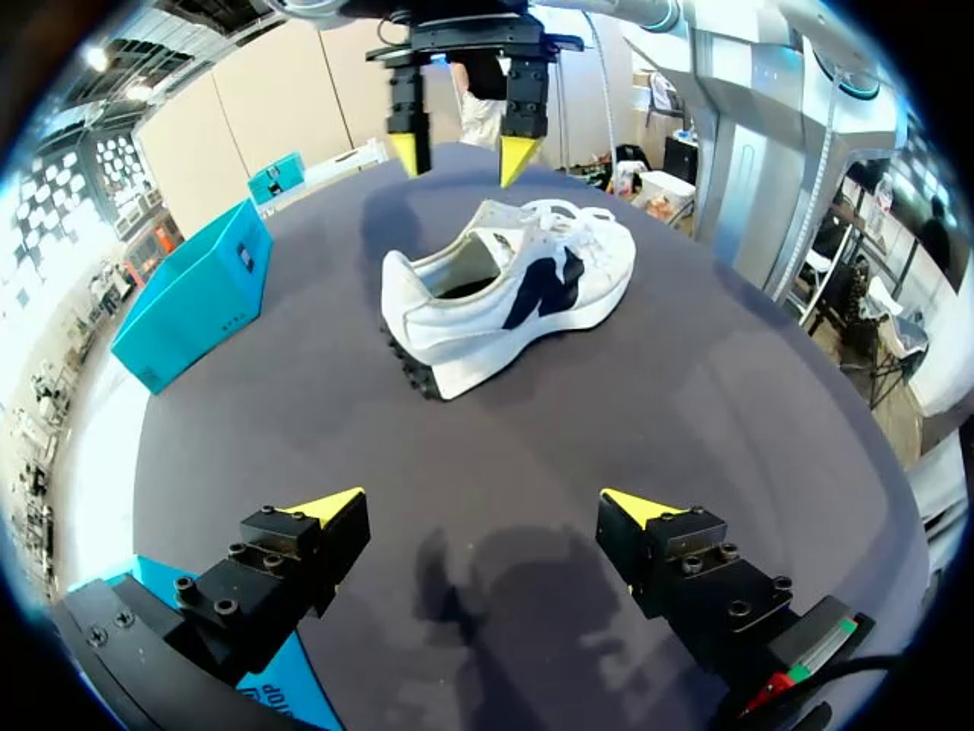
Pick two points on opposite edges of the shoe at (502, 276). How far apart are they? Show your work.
Actual span ~ 12.2 cm
Endpoints: (473, 218), (535, 339)
Span in pixels = sqrt((535 - 473)**2 + (339 - 218)**2) = 136 px
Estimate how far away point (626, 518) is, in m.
0.084
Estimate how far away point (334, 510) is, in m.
0.081
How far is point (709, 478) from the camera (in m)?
0.200
